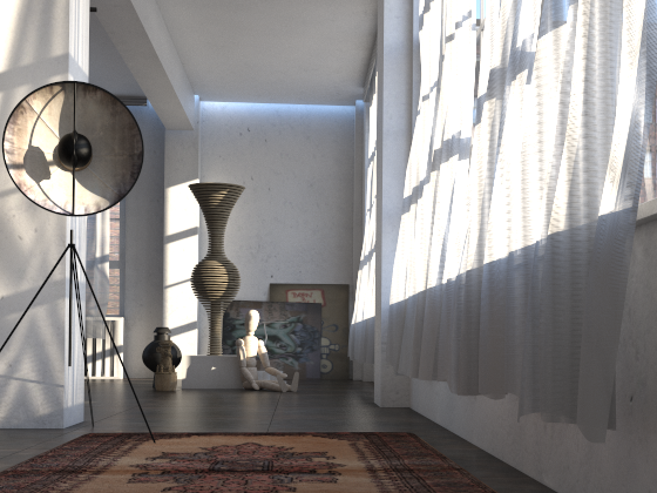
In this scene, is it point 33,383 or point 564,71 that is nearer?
point 564,71

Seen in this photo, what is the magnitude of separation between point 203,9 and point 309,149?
4.48 m

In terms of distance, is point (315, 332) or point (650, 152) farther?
point (315, 332)

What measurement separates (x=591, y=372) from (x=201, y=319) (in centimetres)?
1303

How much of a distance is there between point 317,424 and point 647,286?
4104 millimetres

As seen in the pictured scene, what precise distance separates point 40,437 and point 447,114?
2.77 m

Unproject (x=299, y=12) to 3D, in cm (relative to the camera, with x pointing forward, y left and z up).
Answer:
(1112, 29, 243)

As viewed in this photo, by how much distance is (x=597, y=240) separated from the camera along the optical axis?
95.8 inches

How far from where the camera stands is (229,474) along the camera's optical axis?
3915 millimetres

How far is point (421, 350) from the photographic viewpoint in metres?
5.47

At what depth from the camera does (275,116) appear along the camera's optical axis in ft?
50.5

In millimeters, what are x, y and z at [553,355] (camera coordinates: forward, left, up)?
(2618, -575, -277)

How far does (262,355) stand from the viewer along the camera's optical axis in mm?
11602

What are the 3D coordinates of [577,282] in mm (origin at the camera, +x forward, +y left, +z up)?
(2613, -635, -90)

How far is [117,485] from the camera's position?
3.64m

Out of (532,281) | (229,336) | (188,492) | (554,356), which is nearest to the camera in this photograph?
(554,356)

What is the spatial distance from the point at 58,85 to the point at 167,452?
2.19 m

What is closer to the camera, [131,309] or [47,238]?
[47,238]

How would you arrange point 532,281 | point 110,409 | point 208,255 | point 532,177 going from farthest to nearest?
point 208,255 > point 110,409 > point 532,177 > point 532,281

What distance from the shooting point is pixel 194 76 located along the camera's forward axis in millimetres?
13878

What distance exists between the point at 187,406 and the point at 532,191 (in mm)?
5578

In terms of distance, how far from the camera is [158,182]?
50.1 ft

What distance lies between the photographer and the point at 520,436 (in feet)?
13.4
